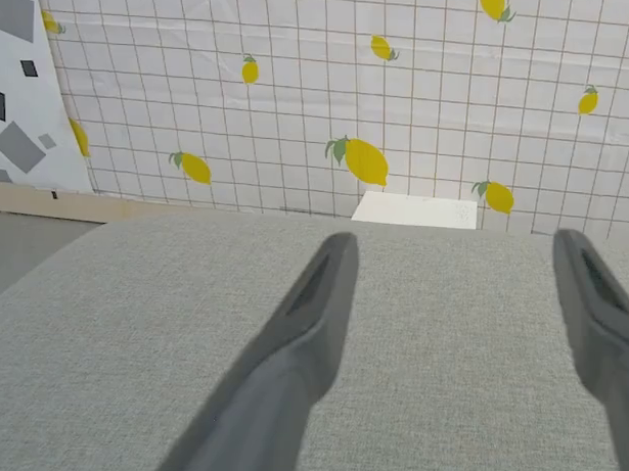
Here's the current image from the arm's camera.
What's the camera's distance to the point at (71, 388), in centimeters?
31.2 centimetres.
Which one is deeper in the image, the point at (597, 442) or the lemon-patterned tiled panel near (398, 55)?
The lemon-patterned tiled panel near (398, 55).
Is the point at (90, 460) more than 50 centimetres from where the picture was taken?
No.
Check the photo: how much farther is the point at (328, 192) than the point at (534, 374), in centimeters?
73.2 centimetres.
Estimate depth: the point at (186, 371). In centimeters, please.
30.9 centimetres.
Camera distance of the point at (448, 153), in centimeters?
88.3 centimetres.
